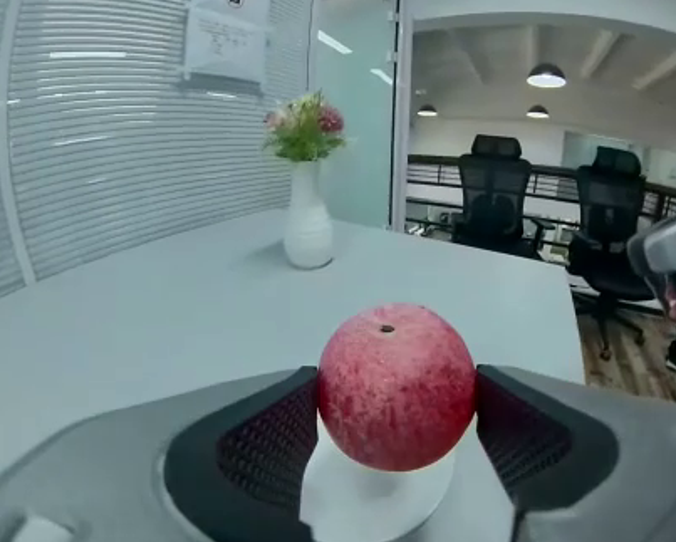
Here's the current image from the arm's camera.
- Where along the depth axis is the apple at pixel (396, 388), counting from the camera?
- 8 centimeters.
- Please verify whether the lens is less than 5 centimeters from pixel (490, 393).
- No.
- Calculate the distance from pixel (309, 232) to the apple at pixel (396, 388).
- 41 centimeters.
